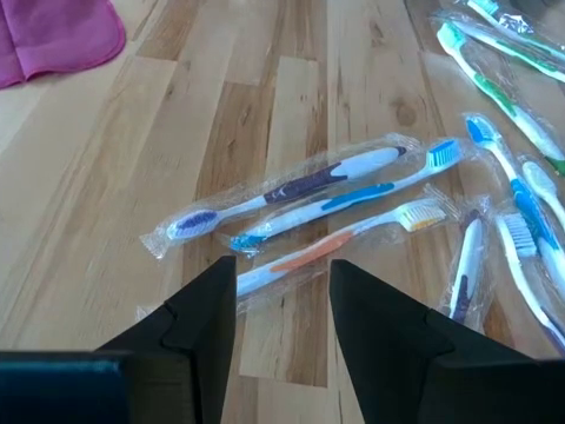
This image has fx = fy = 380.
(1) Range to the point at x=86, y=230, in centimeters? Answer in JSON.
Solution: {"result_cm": 21.7}
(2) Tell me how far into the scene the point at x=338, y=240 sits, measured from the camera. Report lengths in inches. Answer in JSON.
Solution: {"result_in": 9.2}
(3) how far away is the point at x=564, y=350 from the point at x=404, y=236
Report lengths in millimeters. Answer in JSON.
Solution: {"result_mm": 98}
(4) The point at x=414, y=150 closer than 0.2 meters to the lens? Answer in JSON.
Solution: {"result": false}
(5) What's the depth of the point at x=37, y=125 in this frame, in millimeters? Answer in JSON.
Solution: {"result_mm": 260}
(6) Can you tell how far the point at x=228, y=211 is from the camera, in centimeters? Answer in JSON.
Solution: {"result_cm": 23.6}
